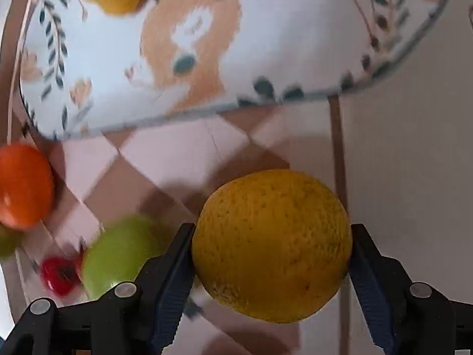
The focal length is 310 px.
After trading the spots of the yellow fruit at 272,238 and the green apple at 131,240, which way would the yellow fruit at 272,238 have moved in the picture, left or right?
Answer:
left
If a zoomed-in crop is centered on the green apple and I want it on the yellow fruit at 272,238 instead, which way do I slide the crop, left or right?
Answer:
right
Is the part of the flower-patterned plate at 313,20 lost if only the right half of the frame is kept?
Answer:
no
